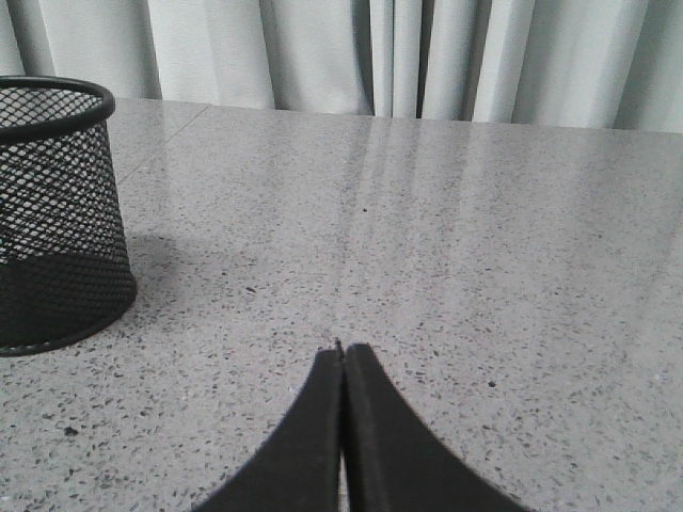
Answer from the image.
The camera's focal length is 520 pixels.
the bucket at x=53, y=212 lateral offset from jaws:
11 centimetres to the left
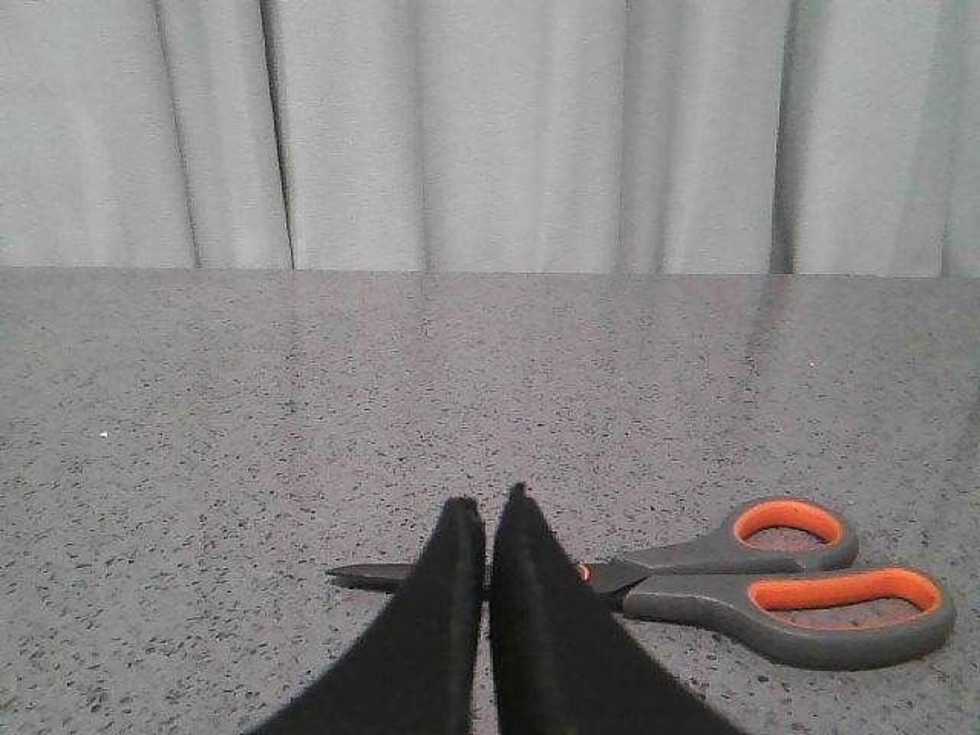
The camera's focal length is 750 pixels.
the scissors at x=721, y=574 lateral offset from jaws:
8 centimetres to the right
